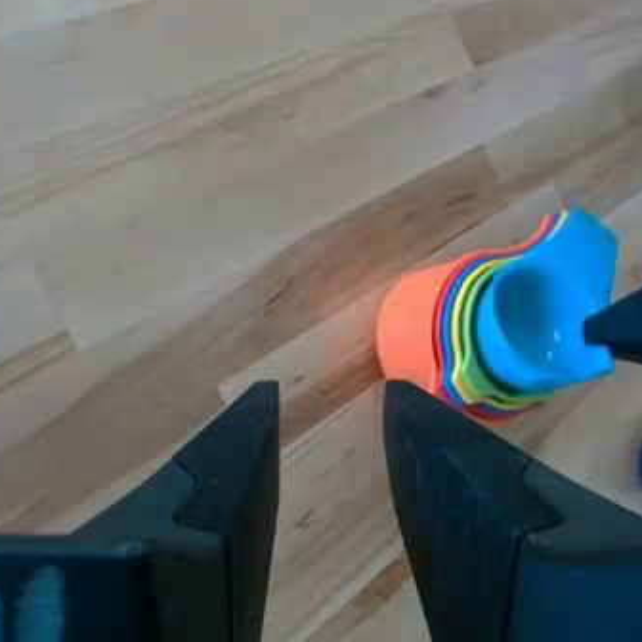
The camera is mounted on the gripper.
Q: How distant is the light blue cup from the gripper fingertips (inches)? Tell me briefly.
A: About 8.6 inches from the light blue cup.
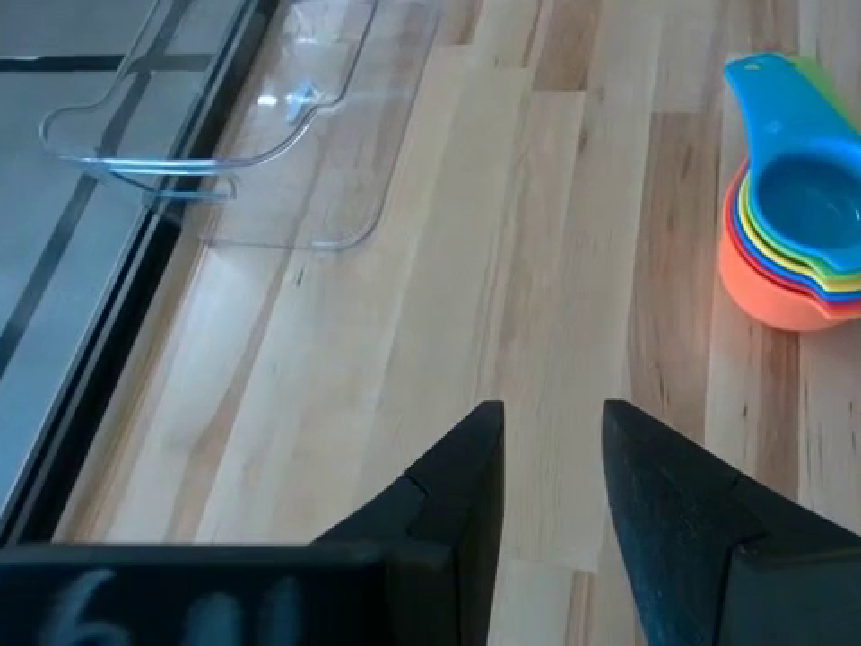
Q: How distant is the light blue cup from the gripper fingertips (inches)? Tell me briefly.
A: About 8.9 inches from the light blue cup.
